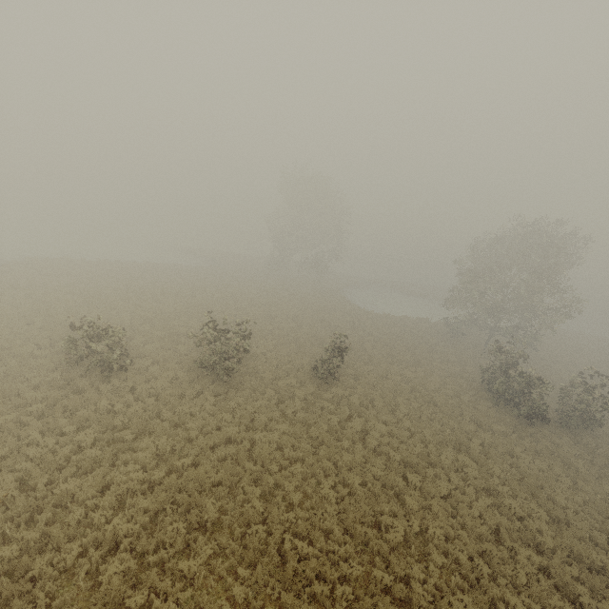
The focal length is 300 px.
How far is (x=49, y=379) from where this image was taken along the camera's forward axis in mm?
14438

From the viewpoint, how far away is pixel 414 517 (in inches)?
433

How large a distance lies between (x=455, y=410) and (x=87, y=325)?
21.7 metres

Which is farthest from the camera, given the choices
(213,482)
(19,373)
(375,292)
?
(375,292)

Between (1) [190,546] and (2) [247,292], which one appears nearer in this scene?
(1) [190,546]

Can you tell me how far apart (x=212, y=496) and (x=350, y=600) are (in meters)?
5.23

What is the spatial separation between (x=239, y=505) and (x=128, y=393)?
319 inches

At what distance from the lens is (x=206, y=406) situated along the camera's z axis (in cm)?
1473

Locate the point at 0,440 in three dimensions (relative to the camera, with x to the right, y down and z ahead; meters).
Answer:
(-10.55, 4.71, 10.57)

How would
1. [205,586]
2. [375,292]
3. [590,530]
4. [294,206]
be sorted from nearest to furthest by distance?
[205,586]
[590,530]
[294,206]
[375,292]

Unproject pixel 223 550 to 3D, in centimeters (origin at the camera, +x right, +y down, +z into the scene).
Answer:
(-242, 732, 906)

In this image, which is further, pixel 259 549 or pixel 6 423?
pixel 6 423

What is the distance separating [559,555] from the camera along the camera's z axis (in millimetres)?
10906

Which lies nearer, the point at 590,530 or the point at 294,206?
the point at 590,530

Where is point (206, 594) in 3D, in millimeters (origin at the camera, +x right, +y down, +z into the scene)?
(-2488, 7319, 7691)

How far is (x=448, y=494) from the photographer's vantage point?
12969 millimetres

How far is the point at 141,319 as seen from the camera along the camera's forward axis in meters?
23.3

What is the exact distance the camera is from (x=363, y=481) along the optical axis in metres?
12.6
